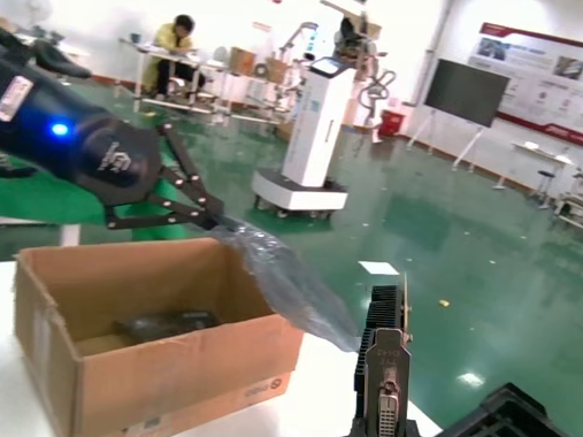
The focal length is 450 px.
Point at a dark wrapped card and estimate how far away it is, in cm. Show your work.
Pixel: (163, 323)
Opposite edges: (125, 333), (210, 314)
Span in pixels = sqrt((210 - 125)**2 + (333 - 314)**2) = 87 px
Physical span ~ 14.1 cm
Depth = focal length * physical span / span in pixels = 450 * 14.1 / 87 = 72.9 cm
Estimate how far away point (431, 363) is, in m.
2.31
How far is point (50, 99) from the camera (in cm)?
34.5
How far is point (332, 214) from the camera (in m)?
3.84
